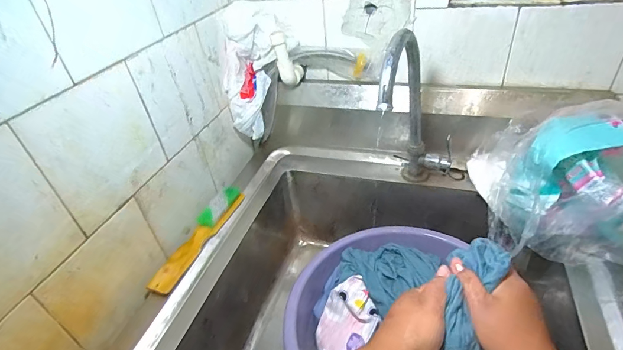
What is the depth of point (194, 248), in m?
0.53
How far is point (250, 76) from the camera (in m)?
0.60
